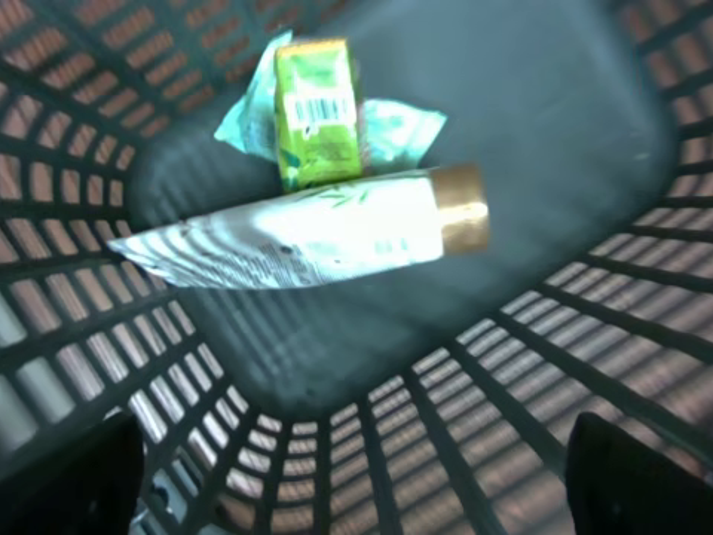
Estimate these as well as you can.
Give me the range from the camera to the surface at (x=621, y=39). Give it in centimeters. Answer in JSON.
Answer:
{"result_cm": 33.2}
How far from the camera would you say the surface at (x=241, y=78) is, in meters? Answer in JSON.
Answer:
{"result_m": 0.323}
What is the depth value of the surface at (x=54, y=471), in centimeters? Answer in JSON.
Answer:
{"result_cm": 6.8}
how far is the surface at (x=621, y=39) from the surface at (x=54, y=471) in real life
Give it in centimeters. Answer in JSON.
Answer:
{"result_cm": 39.4}
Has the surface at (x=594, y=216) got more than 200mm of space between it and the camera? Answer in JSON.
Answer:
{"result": true}
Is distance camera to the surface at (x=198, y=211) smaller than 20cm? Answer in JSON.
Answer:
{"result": false}
